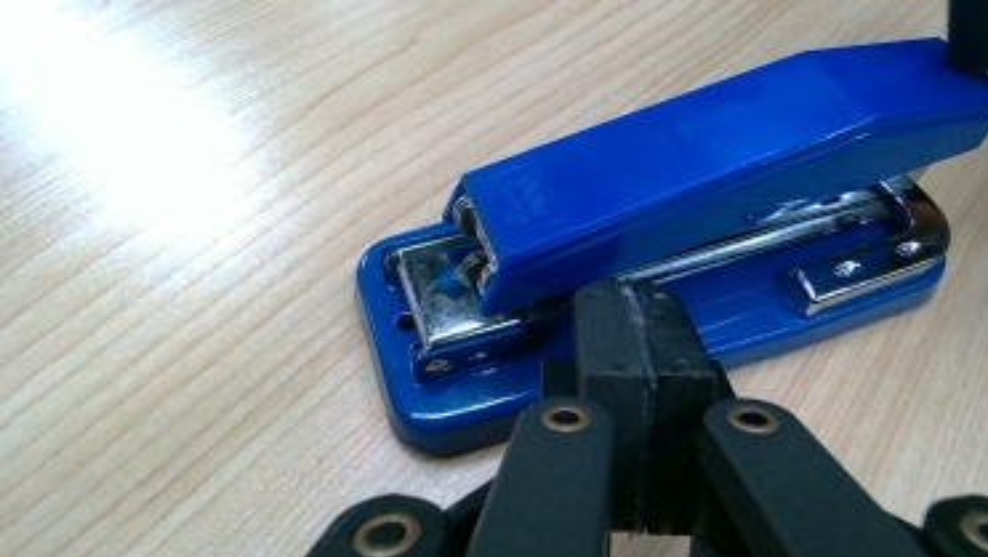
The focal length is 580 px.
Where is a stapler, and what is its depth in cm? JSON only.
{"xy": [736, 195], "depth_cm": 9.9}
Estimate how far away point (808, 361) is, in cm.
12.6
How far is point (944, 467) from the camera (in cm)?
11.4
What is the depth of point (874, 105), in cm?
10.1
